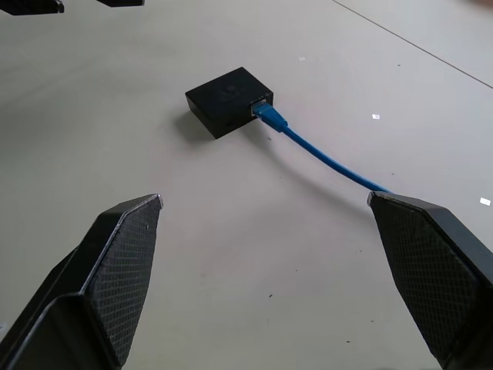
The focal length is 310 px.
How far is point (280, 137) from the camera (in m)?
0.21
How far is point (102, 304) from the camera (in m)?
0.06
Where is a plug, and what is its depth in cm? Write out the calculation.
Position in the image: (223, 102)
Endpoints: (197, 117), (263, 84)
Size in the image = √((263 - 197)² + (117 - 84)²) = 74 px
Physical size ≈ 5.5 cm
Distance = focal length · physical size / size in the image = 310 · 5.5 / 74 = 23.0 cm
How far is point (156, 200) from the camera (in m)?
0.10
